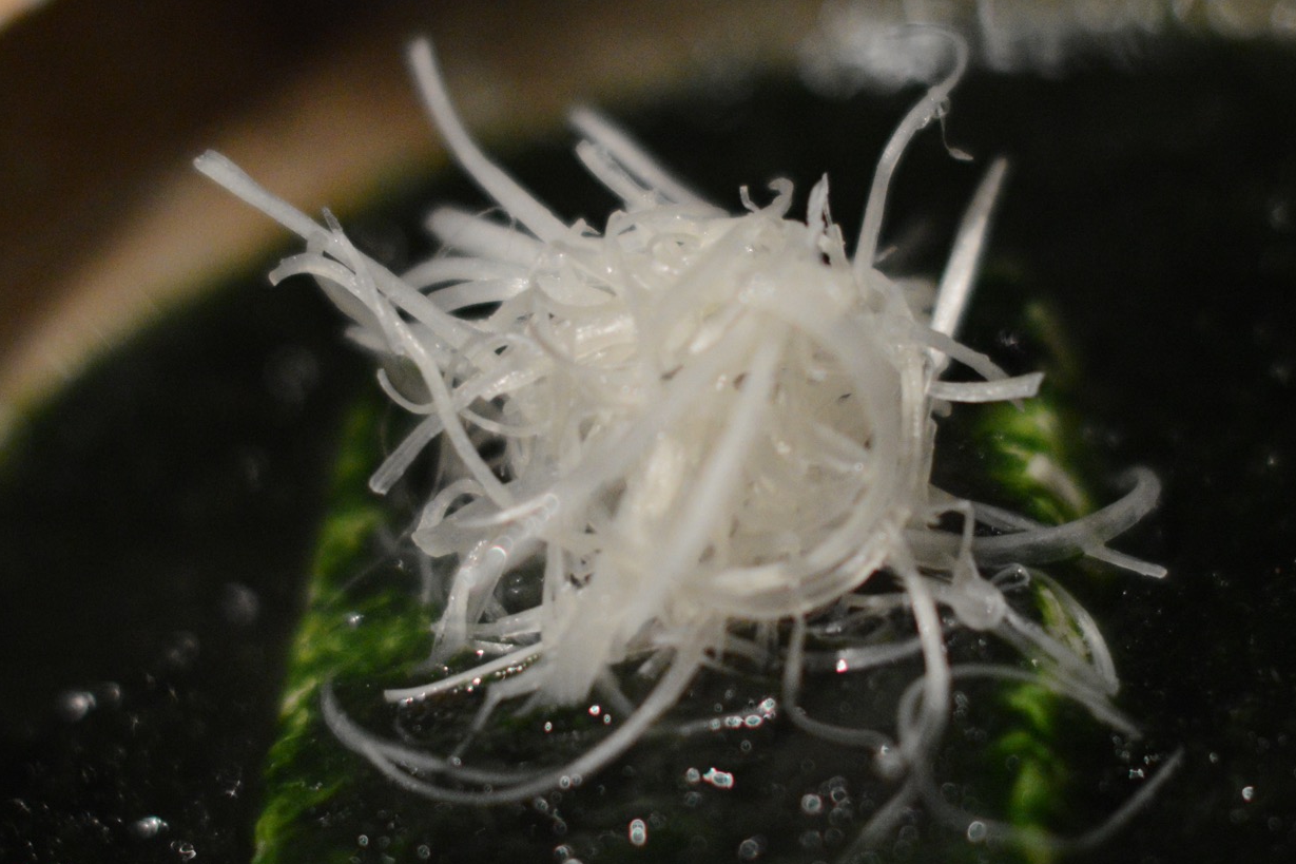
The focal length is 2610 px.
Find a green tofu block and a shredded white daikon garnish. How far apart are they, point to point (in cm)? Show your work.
Green tofu block: pixel (629, 847), depth ≈ 15.3 cm
Shredded white daikon garnish: pixel (685, 450), depth ≈ 15.9 cm
Offset across the image ≈ 2.3 cm
Depth offset = 15.9 - 15.3 = 0.6 cm
Straight-line distance = sqrt(offset across the image^2 + depth offset^2) = sqrt(2.3^2 + 0.6^2) = 2.4 cm
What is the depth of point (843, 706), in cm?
15.5
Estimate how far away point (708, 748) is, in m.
0.155
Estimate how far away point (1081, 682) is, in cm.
15.8
